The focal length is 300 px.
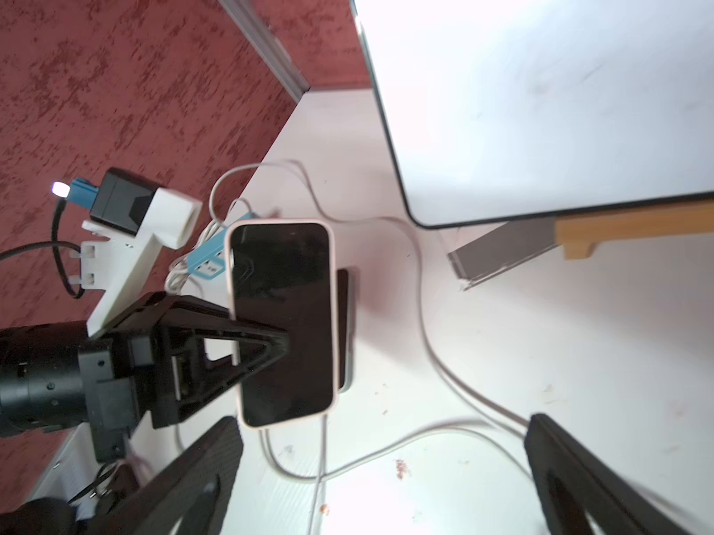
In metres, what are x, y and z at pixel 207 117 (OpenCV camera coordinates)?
(-0.304, -0.288, 0.637)

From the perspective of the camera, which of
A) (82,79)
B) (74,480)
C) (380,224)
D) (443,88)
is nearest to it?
(443,88)

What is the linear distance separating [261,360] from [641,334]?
1.008 feet

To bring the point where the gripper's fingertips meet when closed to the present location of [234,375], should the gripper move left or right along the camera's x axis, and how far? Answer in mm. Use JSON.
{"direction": "left", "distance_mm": 92}

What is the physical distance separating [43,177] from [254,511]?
1.823ft

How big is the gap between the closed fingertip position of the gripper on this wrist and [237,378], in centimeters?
15.5

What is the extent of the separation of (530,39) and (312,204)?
38.1cm

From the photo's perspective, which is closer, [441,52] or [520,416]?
[441,52]

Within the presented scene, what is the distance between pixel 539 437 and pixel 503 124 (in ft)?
0.77

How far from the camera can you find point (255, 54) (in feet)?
2.19

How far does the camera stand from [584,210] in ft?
0.81

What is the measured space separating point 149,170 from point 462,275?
1.973 feet

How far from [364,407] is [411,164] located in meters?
0.25

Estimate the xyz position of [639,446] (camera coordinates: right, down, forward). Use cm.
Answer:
(21.3, 12.6, 21.2)

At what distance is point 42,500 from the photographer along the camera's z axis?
38.5 cm

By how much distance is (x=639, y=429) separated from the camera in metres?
0.21

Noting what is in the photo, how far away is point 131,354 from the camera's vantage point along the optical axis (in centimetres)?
17.6

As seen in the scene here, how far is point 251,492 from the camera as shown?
0.37 metres

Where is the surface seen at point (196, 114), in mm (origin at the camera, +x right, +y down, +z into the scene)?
(-319, -287, 623)

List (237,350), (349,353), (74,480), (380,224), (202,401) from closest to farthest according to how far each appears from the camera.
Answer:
(202,401) → (237,350) → (349,353) → (380,224) → (74,480)

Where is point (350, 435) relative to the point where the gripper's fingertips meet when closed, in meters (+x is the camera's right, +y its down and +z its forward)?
(-0.013, 0.122, 0.236)

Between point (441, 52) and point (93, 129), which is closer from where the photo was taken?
point (441, 52)

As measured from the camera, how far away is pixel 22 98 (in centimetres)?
46.5

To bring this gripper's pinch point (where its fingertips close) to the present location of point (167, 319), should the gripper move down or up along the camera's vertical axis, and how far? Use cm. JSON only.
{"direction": "up", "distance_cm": 1.9}

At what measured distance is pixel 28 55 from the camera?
45.6cm

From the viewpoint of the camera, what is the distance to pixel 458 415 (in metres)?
0.28

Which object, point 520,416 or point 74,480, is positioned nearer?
point 520,416
